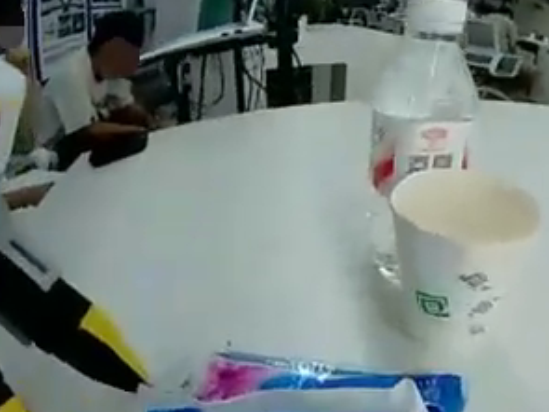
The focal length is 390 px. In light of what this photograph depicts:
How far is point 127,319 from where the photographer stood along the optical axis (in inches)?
10.31

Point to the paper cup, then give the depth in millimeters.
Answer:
(462, 250), 155 millimeters

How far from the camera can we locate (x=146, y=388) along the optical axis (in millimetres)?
207

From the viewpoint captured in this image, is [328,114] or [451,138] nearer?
[451,138]

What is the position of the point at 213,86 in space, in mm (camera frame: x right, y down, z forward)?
(-334, -577, 1864)

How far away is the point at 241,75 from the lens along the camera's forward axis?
171.8 centimetres

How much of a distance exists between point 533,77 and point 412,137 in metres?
4.114

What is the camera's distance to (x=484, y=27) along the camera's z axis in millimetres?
3255

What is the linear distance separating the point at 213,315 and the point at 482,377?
171mm

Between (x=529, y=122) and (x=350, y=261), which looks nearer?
(x=350, y=261)

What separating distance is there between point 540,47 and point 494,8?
1.720 meters

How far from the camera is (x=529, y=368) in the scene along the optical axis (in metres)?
0.168

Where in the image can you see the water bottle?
[421,120]

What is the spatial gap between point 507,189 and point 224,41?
25.45 inches

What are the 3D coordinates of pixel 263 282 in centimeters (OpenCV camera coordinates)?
(-0.8, 5.2, 27.2)

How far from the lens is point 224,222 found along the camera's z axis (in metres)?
0.352

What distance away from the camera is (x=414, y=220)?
0.178 metres

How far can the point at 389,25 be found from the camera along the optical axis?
5008 millimetres

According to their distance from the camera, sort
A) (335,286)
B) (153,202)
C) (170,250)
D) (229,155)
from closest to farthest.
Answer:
(335,286) < (170,250) < (153,202) < (229,155)
